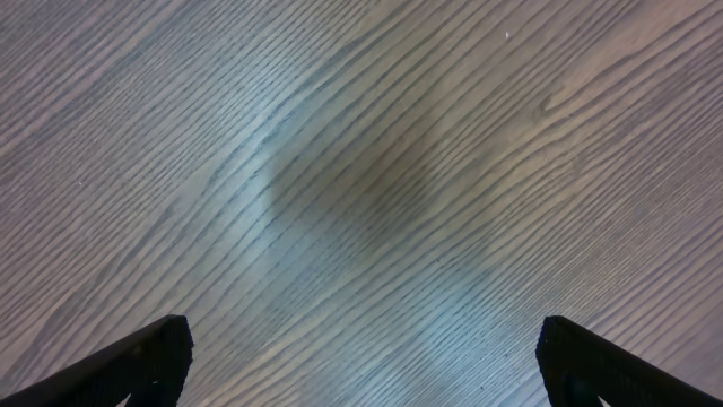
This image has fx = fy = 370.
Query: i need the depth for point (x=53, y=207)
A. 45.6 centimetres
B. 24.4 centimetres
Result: B.
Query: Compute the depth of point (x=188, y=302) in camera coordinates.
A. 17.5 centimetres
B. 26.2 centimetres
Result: B.
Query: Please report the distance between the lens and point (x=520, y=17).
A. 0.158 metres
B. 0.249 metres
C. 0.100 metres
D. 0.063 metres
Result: B.
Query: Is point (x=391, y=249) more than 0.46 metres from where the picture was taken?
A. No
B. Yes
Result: A.
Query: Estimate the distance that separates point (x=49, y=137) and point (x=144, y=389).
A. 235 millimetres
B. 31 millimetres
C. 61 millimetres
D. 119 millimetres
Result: A.
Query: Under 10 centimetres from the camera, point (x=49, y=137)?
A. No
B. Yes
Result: A.
